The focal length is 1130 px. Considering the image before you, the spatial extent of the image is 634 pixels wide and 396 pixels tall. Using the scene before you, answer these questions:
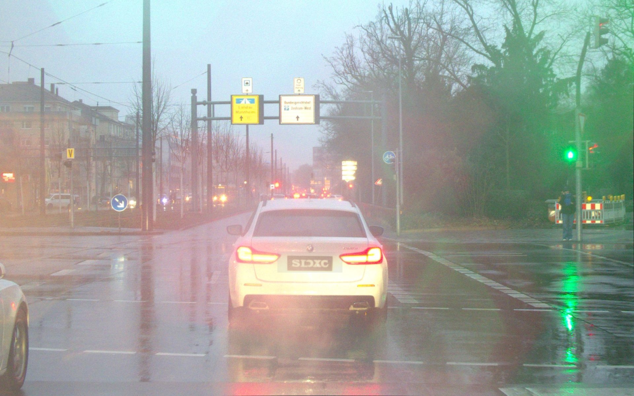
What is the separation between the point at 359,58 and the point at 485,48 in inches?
306

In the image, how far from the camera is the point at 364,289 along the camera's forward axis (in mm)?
12023

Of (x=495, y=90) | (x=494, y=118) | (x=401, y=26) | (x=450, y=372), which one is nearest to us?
(x=450, y=372)

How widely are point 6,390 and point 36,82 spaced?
37482 millimetres

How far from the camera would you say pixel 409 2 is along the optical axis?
6468cm

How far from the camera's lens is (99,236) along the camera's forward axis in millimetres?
40605

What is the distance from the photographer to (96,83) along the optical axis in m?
44.7

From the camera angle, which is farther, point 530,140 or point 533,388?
point 530,140

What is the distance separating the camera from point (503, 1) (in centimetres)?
6553

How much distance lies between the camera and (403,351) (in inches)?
470

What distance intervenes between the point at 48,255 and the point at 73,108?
7104 millimetres

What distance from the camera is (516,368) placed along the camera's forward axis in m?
10.6

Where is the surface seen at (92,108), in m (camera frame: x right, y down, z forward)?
(-7.96, -3.04, 40.48)

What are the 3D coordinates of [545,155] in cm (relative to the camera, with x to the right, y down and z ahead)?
(1204, -201, 5901)

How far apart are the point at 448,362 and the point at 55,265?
1187 inches

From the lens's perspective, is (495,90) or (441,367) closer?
(441,367)

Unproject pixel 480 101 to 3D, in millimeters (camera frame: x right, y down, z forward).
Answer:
(8252, -4591, 56342)

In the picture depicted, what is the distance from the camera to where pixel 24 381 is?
28.6ft

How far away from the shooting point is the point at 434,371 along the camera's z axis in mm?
11908

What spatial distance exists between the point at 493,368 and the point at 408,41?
55448 mm

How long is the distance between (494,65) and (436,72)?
18.1ft

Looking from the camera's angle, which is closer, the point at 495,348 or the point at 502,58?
the point at 495,348

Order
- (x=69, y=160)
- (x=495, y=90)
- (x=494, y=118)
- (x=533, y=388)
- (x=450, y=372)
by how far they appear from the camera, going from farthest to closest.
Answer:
(x=495, y=90)
(x=494, y=118)
(x=69, y=160)
(x=450, y=372)
(x=533, y=388)
